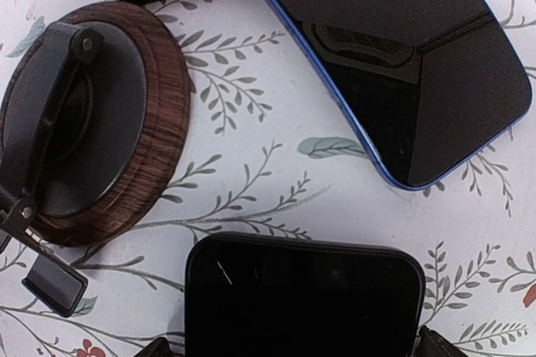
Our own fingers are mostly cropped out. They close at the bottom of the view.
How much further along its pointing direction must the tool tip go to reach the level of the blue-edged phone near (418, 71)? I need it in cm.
About 2.8 centimeters
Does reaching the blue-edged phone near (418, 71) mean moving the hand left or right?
Right
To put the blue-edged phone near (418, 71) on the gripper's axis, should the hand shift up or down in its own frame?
Up
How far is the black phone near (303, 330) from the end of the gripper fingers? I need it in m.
About 0.013 meters
